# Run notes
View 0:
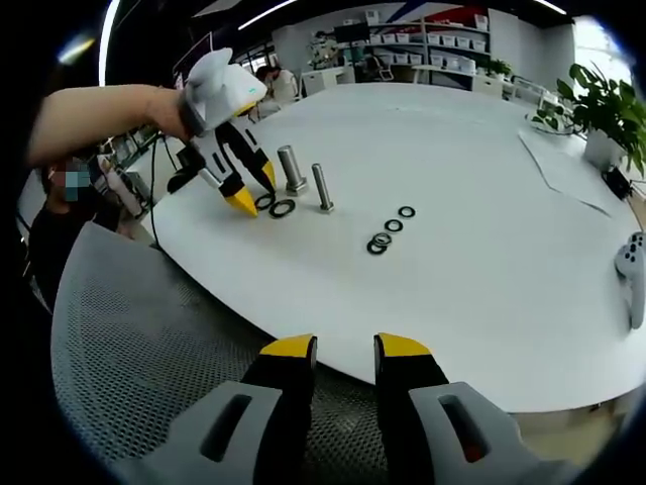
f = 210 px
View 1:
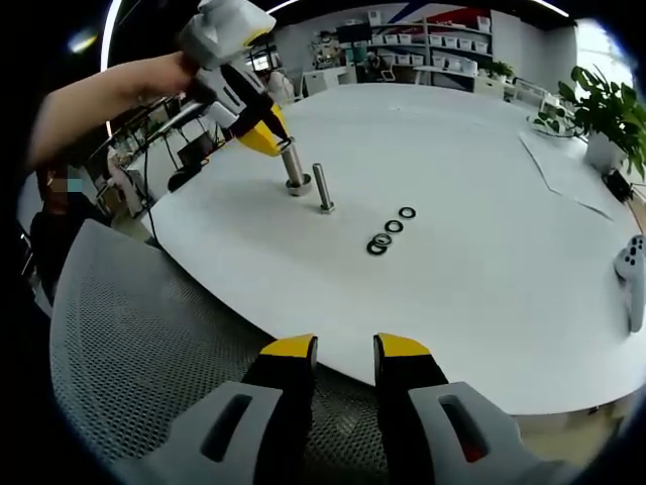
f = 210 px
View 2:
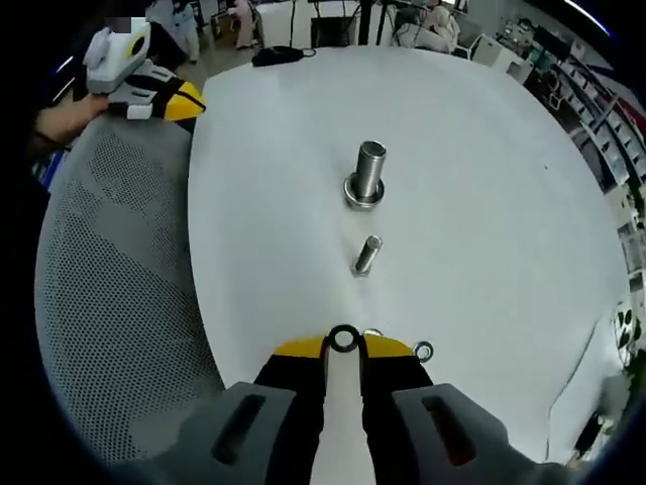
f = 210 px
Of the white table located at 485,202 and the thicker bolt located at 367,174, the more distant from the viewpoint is the white table.
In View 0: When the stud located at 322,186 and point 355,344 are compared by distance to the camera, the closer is point 355,344.
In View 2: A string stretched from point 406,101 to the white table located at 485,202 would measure 19.9 centimeters.
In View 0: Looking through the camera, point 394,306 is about 16.1 centimeters away.
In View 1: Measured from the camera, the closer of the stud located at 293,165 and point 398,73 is the stud located at 293,165.
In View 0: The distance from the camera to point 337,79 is 308.5 centimeters.
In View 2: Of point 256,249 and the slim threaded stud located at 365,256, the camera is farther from point 256,249.
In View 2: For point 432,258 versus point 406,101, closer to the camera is point 432,258.
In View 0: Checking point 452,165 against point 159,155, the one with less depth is point 452,165.
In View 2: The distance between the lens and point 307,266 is 17.9 centimeters.
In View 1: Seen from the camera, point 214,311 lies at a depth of 19.2 centimeters.
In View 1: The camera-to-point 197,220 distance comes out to 30.5 centimeters.
